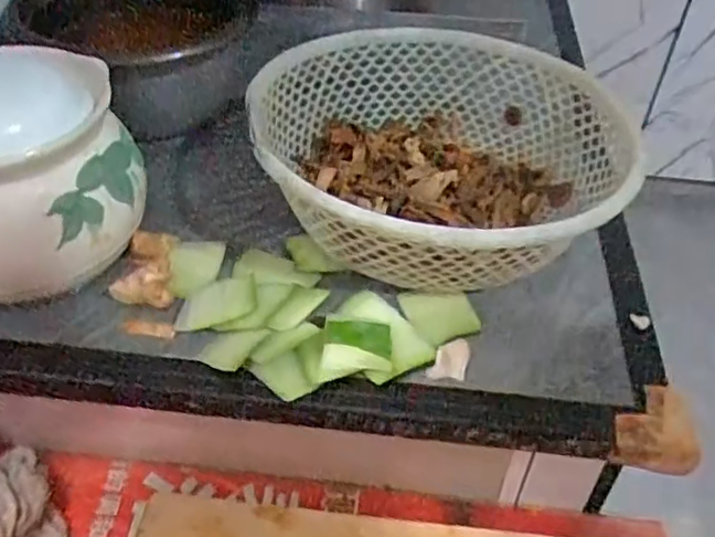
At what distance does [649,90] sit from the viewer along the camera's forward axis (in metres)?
1.882

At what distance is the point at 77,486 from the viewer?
543 mm

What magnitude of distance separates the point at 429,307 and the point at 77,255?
24.6 centimetres

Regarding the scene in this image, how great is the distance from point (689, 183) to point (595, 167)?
1598 mm

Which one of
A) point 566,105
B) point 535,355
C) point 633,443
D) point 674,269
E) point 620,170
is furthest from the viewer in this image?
point 674,269

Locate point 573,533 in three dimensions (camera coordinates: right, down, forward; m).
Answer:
(0.160, 0.196, 0.519)

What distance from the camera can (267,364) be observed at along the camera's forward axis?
17.74 inches

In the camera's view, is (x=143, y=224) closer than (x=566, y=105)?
Yes

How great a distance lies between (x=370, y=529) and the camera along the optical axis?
0.499 metres

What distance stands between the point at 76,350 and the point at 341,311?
0.181 meters

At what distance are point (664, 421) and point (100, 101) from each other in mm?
445

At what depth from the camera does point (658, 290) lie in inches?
74.26

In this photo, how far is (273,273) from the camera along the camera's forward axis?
51.9 centimetres

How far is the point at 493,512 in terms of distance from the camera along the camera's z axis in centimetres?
53.4

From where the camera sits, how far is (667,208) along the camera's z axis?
1.963m

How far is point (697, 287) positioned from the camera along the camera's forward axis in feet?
6.217

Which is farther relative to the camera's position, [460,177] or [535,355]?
[460,177]

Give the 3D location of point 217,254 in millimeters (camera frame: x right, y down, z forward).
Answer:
(-107, -11, 537)

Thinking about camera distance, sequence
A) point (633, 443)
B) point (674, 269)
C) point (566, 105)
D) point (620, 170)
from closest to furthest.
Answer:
point (633, 443) < point (620, 170) < point (566, 105) < point (674, 269)

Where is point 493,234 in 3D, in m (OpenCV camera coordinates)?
(0.082, -0.020, 0.418)

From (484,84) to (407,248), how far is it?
0.269 meters

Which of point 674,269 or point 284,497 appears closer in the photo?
point 284,497

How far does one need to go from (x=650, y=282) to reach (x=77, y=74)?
172.0 centimetres
